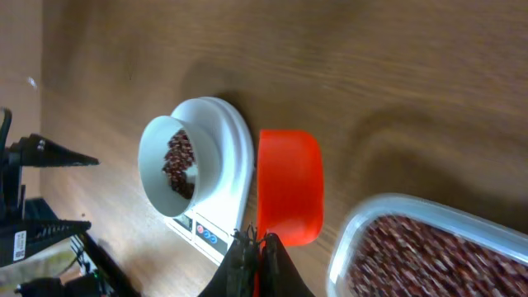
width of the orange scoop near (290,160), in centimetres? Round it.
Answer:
Measured across, the orange scoop near (290,160) comes to 3 cm.
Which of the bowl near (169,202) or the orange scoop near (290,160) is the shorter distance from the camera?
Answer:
Comparing the bowl near (169,202) with the orange scoop near (290,160), the nearer to the camera is the orange scoop.
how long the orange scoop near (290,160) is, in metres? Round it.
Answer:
The longest side of the orange scoop near (290,160) is approximately 0.05 m.
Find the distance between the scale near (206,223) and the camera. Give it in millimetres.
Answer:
Seen from the camera, the scale near (206,223) lies at a depth of 374 mm.
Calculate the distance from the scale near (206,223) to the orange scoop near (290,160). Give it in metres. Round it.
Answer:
The straight-line distance between the scale near (206,223) and the orange scoop near (290,160) is 0.29 m.
